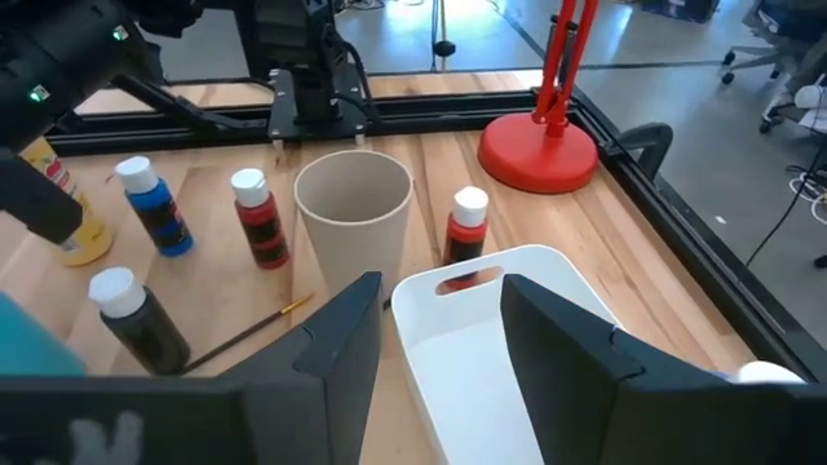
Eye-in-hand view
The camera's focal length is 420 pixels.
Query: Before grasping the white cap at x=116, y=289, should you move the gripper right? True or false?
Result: False.
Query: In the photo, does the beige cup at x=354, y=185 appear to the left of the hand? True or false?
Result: True.
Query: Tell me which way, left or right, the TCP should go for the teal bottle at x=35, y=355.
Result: left
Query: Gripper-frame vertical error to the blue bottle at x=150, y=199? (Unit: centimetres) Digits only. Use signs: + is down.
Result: 4.5
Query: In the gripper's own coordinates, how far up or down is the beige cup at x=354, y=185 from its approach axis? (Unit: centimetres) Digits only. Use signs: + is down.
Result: 2.8
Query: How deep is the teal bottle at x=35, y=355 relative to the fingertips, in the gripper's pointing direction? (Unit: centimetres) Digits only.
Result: 13.5
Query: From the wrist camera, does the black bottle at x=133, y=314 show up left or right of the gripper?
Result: left
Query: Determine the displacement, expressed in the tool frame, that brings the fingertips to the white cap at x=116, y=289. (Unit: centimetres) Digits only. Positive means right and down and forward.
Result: -19.7, 7.0, 13.8
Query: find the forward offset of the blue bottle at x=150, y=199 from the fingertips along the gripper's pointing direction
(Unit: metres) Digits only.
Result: 0.259
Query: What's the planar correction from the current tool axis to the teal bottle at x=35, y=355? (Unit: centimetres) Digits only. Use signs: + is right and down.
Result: -26.1, 11.8
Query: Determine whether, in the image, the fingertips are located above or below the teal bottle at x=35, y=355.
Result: Above.
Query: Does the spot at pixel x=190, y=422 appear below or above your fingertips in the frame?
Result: Below.
